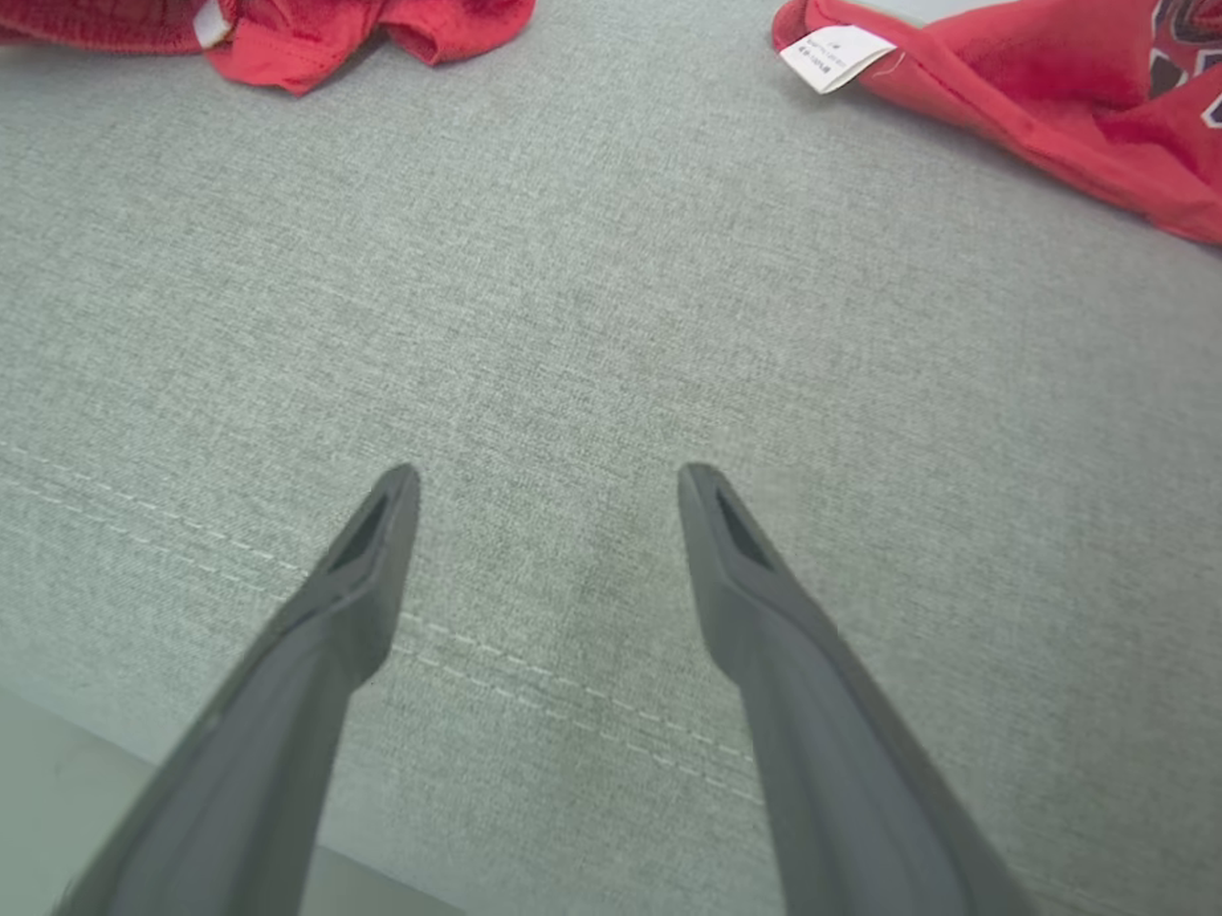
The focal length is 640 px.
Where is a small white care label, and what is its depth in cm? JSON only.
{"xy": [838, 49], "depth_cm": 23.3}
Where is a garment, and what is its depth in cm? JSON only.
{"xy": [278, 19], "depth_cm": 21.8}
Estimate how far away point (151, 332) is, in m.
0.170
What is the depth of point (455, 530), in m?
0.158
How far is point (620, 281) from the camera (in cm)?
18.7
